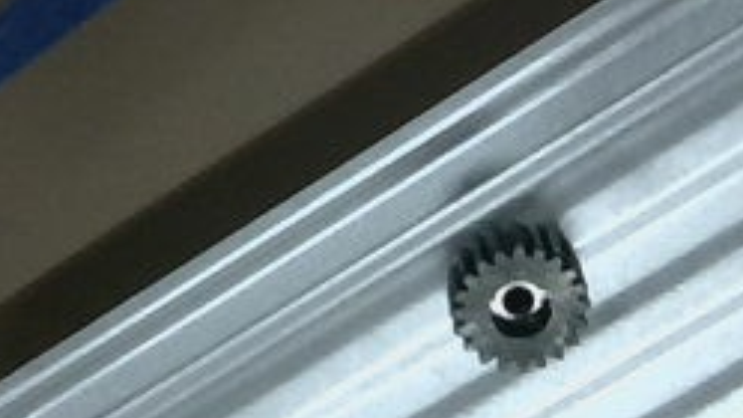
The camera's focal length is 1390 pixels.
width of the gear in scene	0.02m.
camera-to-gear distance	0.22m.
